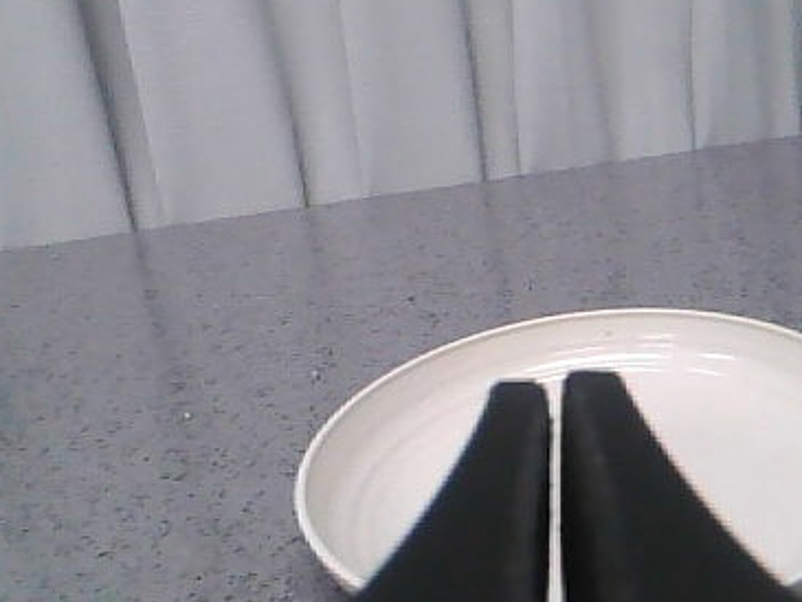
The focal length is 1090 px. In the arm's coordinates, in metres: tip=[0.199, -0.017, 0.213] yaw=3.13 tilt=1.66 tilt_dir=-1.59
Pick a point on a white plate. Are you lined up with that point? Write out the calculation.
White plate: at (750, 418)
Going straight down, the gripper lands: below the image
Offset right in the image ≈ 0.063 m
Offset up in the image ≈ 0.247 m
Image right, in the arm's axes = (cos(yaw), sin(yaw)) = (cos(3.13), sin(3.13)) = (-1.000, 0.012)
Image up, in the arm's axes = (-sin(yaw), cos(yaw)) = (-0.012, -1.000)
Move = offset right × image right + offset up × image up = 0.063 × (-1.000, 0.012) + 0.247 × (-0.012, -1.000) = (-0.066, -0.246) m
Target = tip + move = (0.199, -0.017) + (-0.066, -0.246) = (0.133, -0.263) m
Length of the move = √((-0.066)² + (-0.246)²) = 0.255 m
Lined up (within 0.02 m)? 0.255 ≥ 0.02, so no
